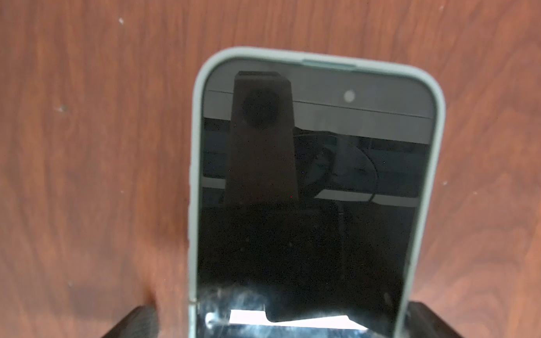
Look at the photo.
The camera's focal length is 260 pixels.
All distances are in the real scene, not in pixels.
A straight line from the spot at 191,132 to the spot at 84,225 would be 48 mm long.
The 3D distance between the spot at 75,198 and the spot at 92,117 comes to 27 mm.
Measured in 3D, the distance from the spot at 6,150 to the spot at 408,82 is 131 mm.
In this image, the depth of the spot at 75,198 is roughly 93 mm.
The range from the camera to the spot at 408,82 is 81 mm.
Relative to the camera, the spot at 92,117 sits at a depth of 87 mm.
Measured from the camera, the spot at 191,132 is 89 mm away.
